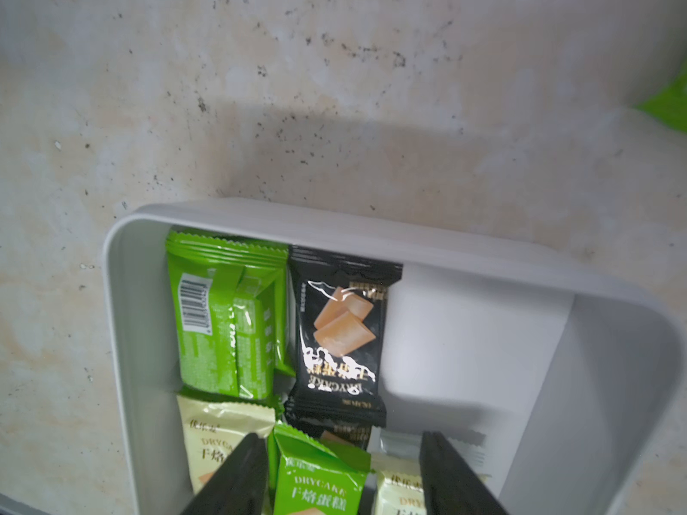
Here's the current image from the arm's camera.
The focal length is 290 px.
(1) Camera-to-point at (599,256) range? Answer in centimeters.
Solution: 12.2cm
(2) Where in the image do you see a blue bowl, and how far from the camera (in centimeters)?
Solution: There isn't a blue bowl in this view.
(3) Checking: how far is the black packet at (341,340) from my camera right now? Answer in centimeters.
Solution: 13.6cm
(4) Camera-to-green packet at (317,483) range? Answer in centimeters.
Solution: 13.8cm
